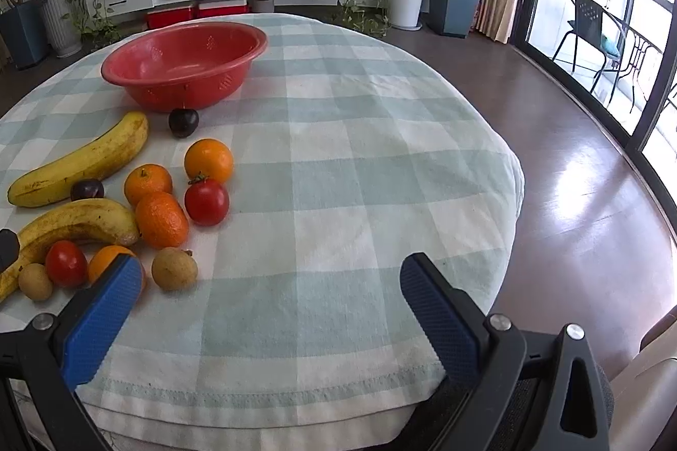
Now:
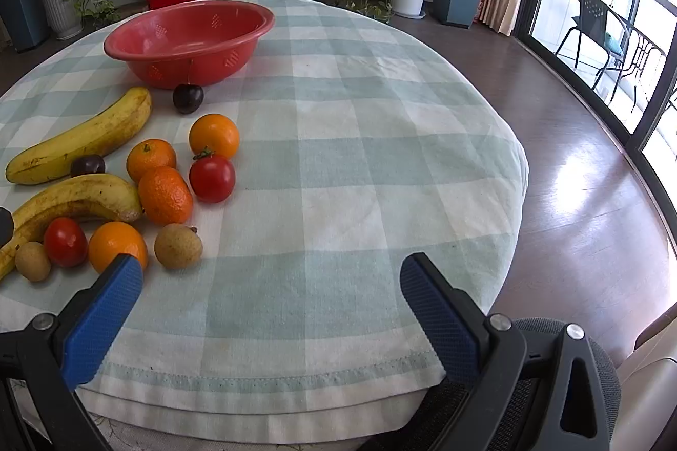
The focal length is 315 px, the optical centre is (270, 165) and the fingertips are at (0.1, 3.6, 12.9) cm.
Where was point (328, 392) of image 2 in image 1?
[318, 407]
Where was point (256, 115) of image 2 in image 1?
[250, 138]
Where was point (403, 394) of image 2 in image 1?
[391, 409]
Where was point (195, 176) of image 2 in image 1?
[189, 201]
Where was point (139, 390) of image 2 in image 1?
[138, 405]
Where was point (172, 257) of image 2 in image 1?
[168, 280]
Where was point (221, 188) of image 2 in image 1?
[215, 212]
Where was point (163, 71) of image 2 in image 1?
[158, 95]
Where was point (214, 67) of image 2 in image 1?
[209, 91]
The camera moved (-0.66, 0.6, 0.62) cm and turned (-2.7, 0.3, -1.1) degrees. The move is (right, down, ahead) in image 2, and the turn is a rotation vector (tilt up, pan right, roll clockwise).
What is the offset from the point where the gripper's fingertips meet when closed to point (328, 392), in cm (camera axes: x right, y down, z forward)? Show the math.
In image 1: (318, 407)
Lens distortion: too large to triangulate
Estimated depth ≈ 11.9 cm
Right of the camera ≈ 2.8 cm
Down from the camera ≈ 10.8 cm
Offset = (right, down, depth) - fingertips = (2.8, 10.8, 11.9) - (0.1, 3.6, 12.9) = (2.7, 7.2, -1.0) cm
Between the fingers? no
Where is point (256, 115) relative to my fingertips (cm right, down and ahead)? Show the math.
In image 1: (250, 138)
Lens distortion: small
Without the rotation = (250, 138) rotated by (2.7, -0.3, 1.1) degrees = (249, 123)
Shift in y = 123 - 115 = 8 px, too small to triangulate
Estimated depth ≈ 28.1 cm
Right of the camera = (x - centre x) * depth / focal length = (256 - 270) * 28.1 / 315 = -1.2 cm
Down from the camera = (y - centre y) * depth / focal length = (115 - 165) * 28.1 / 315 = -4.5 cm
Offset = (right, down, depth) - fingertips = (-1.2, -4.5, 28.1) - (0.1, 3.6, 12.9) = (-1.3, -8.1, 15.2) cm
Between the fingers? no
